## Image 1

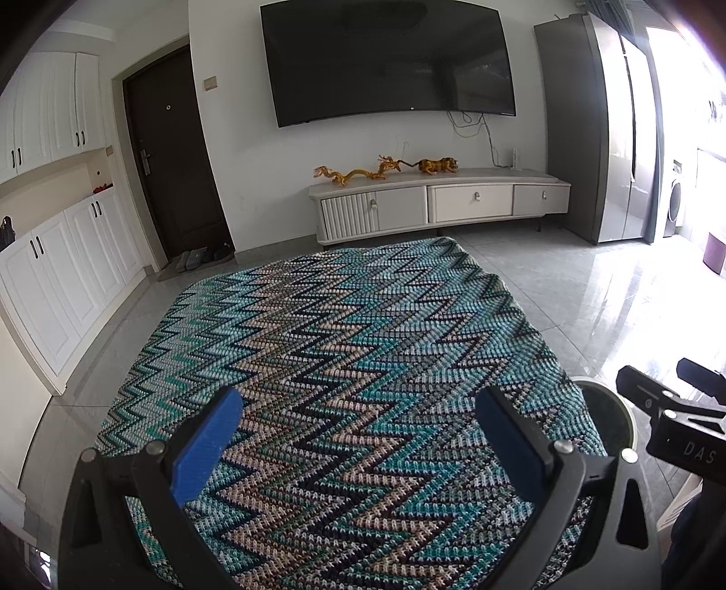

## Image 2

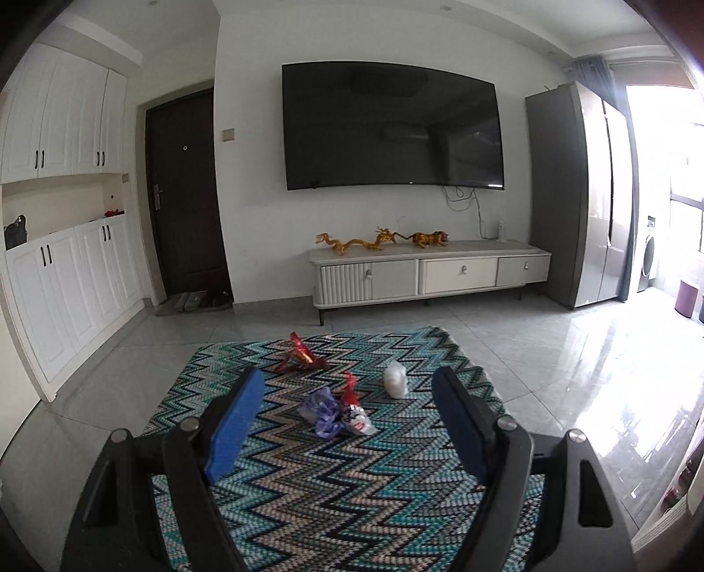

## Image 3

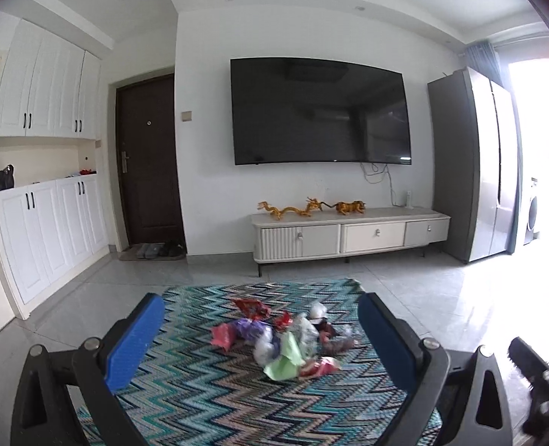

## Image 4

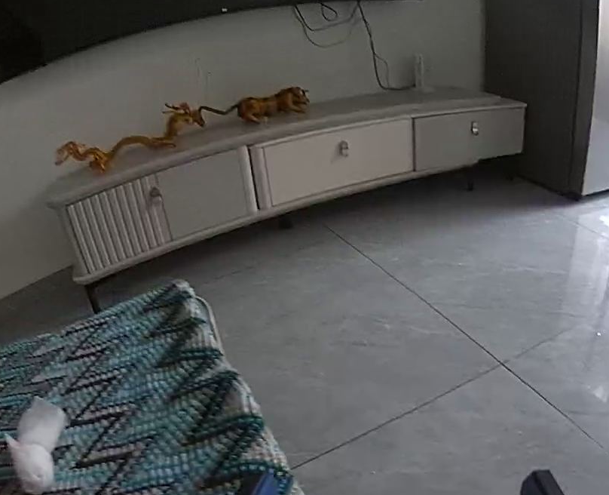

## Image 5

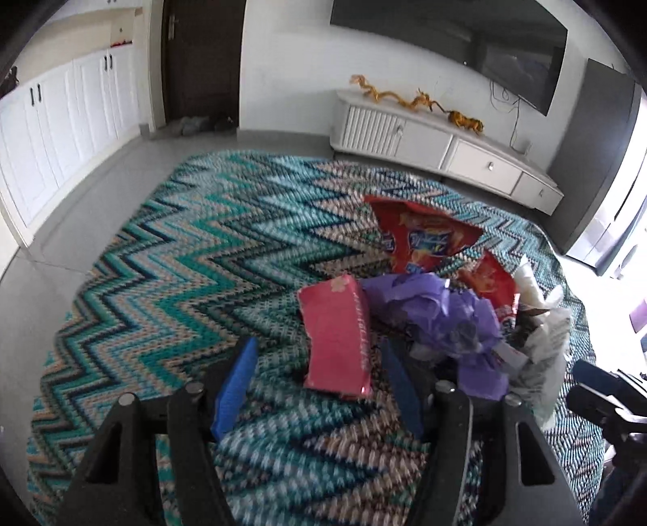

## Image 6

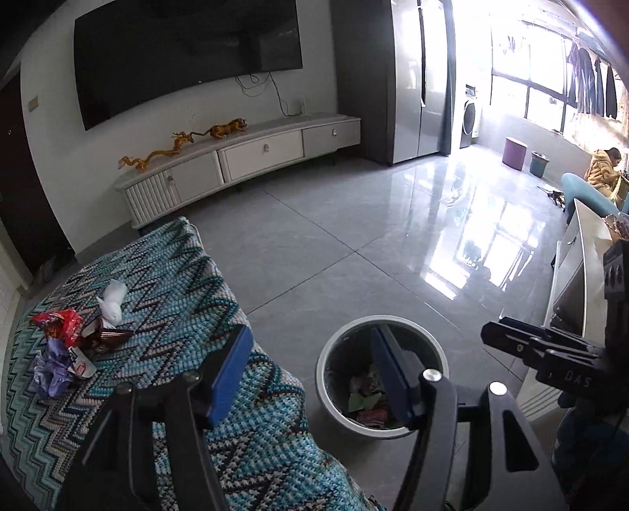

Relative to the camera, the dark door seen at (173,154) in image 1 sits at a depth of 1.7 m.
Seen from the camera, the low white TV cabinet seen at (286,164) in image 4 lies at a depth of 1.5 m.
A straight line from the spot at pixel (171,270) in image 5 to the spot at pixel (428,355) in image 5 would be 0.2 m long.
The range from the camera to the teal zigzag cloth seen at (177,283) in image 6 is 0.3 m.
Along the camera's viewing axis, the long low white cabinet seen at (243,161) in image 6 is 1.4 m out.
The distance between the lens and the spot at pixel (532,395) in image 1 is 0.2 m.
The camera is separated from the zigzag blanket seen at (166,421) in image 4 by 0.3 m.
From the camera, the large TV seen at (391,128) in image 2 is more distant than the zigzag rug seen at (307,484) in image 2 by 1.2 m.
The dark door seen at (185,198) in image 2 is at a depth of 2.0 m.
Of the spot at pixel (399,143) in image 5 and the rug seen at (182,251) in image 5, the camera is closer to the rug seen at (182,251) in image 5.
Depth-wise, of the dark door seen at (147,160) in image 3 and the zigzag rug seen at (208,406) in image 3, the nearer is the zigzag rug.
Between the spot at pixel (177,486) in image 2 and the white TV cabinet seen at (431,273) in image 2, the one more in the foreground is the spot at pixel (177,486) in image 2.
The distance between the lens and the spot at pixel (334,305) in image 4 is 1.2 m.
